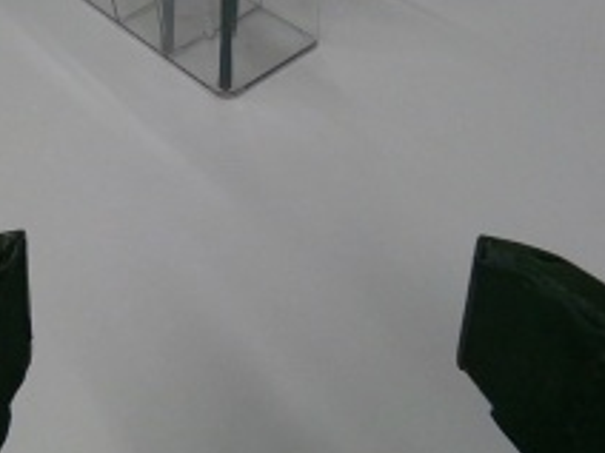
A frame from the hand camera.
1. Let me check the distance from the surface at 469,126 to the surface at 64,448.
around 0.193m
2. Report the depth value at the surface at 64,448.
around 0.175m
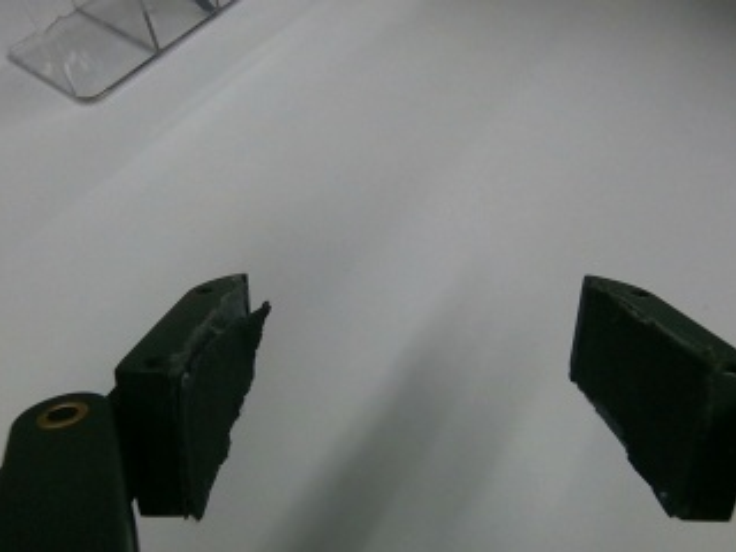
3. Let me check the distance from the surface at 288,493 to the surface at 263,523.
around 0.011m
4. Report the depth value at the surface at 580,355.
around 0.096m
